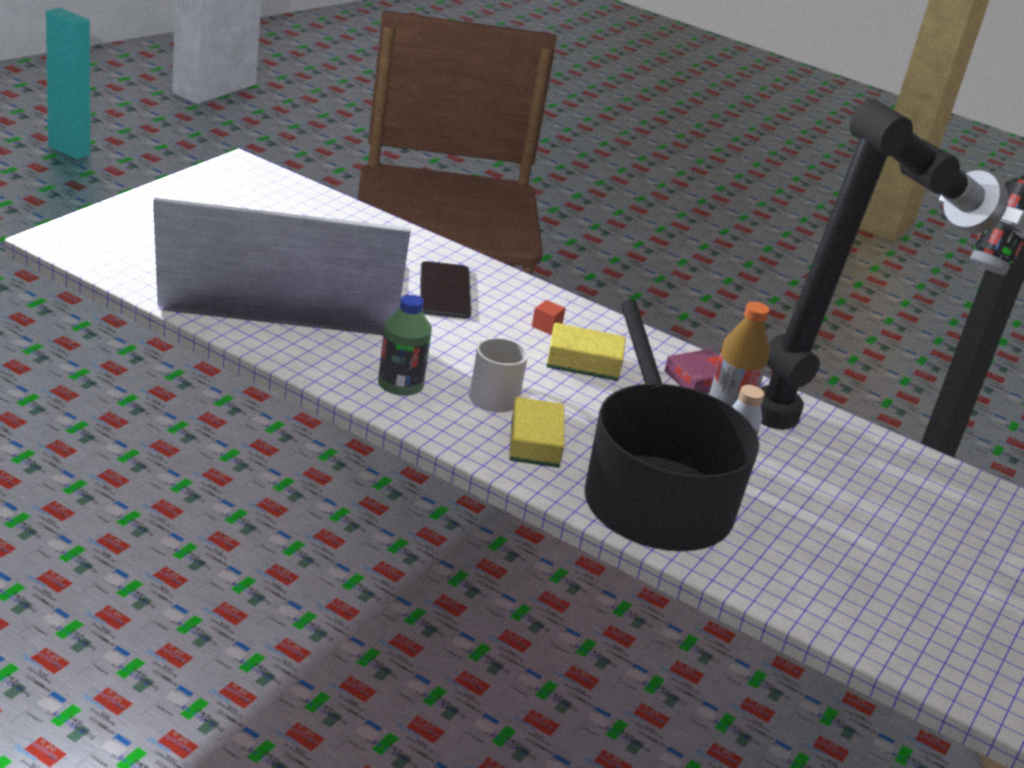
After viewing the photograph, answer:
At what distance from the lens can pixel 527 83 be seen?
11.472 ft

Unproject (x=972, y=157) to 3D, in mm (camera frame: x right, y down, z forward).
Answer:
(1808, -890, 5640)

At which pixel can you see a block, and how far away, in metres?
[547,316], 2.123 metres

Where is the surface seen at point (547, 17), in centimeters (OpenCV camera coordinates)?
(15.6, -160.6, 629.4)

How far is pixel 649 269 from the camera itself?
4.376m

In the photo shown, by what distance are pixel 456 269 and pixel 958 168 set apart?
76.7 centimetres

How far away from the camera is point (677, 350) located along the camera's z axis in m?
2.156

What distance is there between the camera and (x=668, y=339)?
218.0 cm

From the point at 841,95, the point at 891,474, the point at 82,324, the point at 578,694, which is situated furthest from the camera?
the point at 841,95

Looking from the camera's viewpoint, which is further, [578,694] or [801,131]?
[801,131]

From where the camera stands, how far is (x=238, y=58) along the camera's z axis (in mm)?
4984

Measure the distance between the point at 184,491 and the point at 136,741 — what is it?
72.4cm

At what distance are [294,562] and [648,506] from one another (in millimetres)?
1430

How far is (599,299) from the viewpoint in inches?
163.87

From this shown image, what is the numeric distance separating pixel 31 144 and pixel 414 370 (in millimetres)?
2954

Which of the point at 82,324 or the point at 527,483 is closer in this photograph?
the point at 527,483

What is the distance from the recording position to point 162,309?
2.020 meters

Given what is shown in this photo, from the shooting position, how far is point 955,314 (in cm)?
444.2
